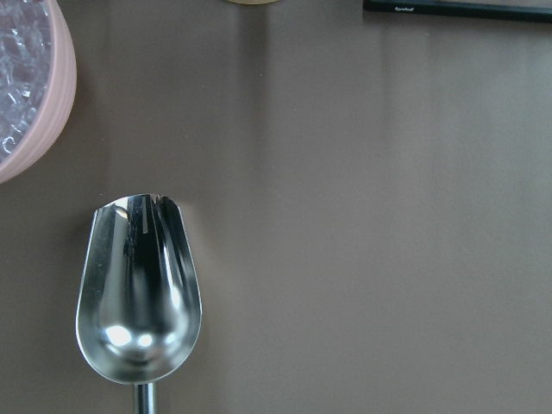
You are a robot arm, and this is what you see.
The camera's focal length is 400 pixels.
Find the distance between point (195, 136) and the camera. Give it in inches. roughly 13.6 inches
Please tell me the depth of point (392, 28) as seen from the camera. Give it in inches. roughly 13.7 inches
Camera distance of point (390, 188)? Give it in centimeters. roughly 35.1 centimeters
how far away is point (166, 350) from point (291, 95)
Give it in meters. roughly 0.237 meters
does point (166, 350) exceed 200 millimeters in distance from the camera yep
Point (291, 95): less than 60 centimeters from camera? yep
